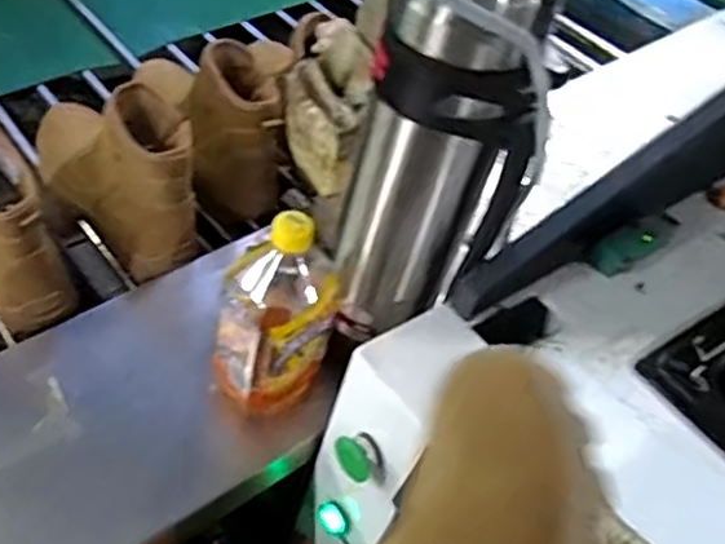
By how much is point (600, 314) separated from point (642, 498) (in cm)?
15.9

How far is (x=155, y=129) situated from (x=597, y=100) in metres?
0.694

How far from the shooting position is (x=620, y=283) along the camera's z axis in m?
0.730

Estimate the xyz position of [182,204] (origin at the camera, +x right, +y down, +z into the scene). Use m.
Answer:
(-0.195, -0.071, 0.807)

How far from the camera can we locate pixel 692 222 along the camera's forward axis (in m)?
0.823

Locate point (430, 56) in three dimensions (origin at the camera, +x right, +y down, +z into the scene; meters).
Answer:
(0.042, -0.149, 0.559)

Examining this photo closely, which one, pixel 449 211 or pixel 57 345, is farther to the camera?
pixel 57 345

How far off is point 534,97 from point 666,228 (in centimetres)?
27.9

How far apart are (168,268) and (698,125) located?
1.704 ft

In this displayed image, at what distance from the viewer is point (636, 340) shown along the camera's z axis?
0.684 m

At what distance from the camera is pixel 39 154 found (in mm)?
949

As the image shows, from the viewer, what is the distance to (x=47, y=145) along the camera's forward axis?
0.947 metres

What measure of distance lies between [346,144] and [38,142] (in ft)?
1.559

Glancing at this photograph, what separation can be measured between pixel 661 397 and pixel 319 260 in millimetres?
294

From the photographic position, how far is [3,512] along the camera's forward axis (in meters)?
0.610

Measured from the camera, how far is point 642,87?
1.276m

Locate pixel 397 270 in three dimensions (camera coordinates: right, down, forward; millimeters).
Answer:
(25, -1, 704)

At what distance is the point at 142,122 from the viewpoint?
83.1cm

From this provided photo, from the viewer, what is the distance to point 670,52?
54.01 inches
